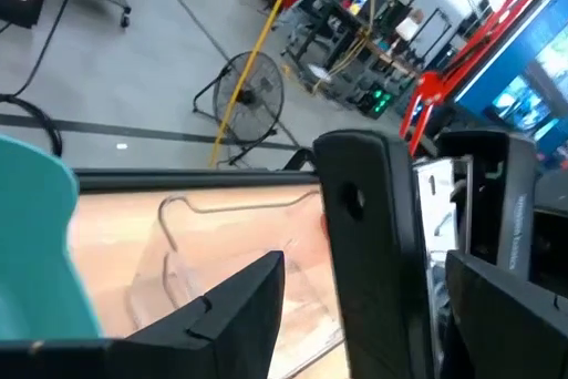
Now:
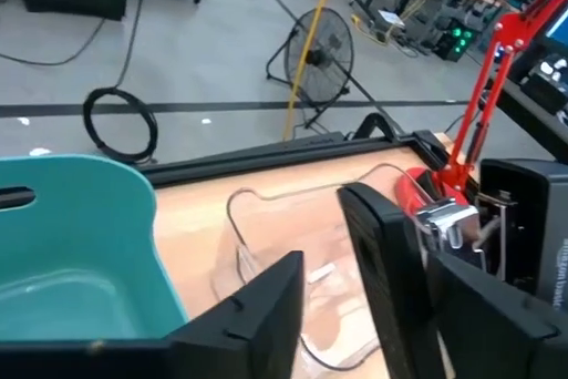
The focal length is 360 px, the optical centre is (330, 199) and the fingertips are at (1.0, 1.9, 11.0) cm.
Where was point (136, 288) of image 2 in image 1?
[34, 299]
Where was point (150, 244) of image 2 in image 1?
[62, 244]
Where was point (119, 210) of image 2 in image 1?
[27, 202]
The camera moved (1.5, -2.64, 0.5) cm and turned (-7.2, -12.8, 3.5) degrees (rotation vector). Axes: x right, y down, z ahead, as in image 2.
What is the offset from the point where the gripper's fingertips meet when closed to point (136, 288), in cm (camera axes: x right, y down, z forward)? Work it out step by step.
Same point in image 1: (34, 299)
Lens distortion: small
Without the rotation = (34, 299) rotated by (7.2, 12.8, -3.5) degrees = (159, 254)
Parallax in y = 254 − 288 = -34 px
Pixels from centre = 254 − 199 = 55 px
Depth = (focal length × move down − pixels from centre × move ahead) / parallax = (360 × (-2.64) − 55 × 0.5) / (-34) = (-950.4 − 27.5) / (-34) = -977.9 / (-34) = 28.8 cm
Right of the camera ≈ -15.7 cm
Down from the camera ≈ 7.2 cm
Offset = (right, down, depth) − fingertips = (-15.7, 7.2, 28.8) − (1.0, 1.9, 11.0) = (-16.7, 5.3, 17.8) cm
Is that point where the fingertips would close? no
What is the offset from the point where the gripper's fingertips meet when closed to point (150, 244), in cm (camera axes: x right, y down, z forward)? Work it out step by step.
Same point in image 1: (62, 244)
Lens distortion: small
Without the rotation = (62, 244) rotated by (7.2, 12.8, -3.5) degrees = (174, 208)
Parallax in y = 208 − 244 = -36 px
Pixels from centre = 208 − 199 = 9 px
Depth = (focal length × move down − pixels from centre × move ahead) / parallax = (360 × (-2.64) − 9 × 0.5) / (-36) = (-950.4 − 4.5) / (-36) = -954.9 / (-36) = 26.5 cm
Right of the camera ≈ -13.4 cm
Down from the camera ≈ 3.3 cm
Offset = (right, down, depth) − fingertips = (-13.4, 3.3, 26.5) − (1.0, 1.9, 11.0) = (-14.4, 1.4, 15.5) cm
Is that point where the fingertips would close? no
